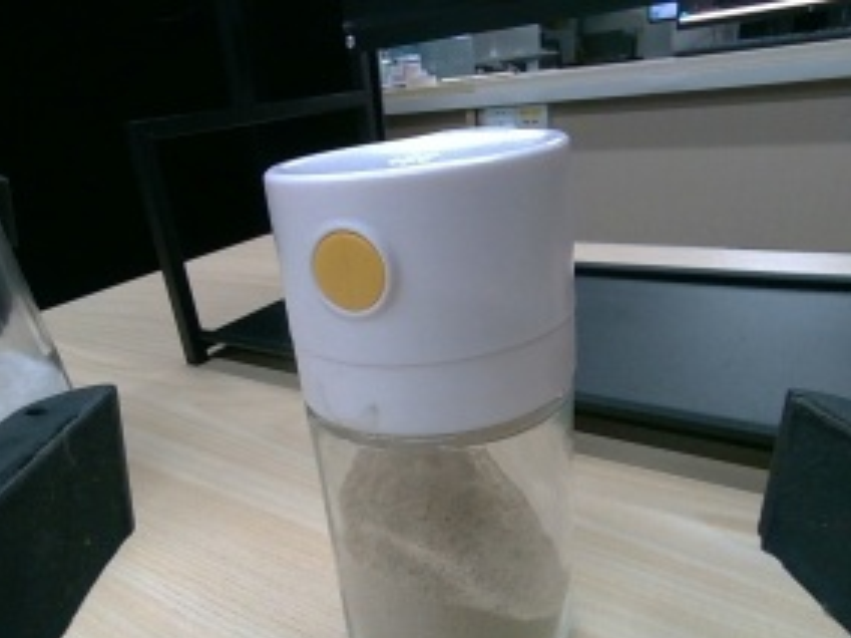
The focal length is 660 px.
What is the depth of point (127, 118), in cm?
140.0
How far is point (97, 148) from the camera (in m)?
1.356
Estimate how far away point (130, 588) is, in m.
0.204
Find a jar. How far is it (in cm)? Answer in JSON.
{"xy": [428, 404], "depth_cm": 11.5}
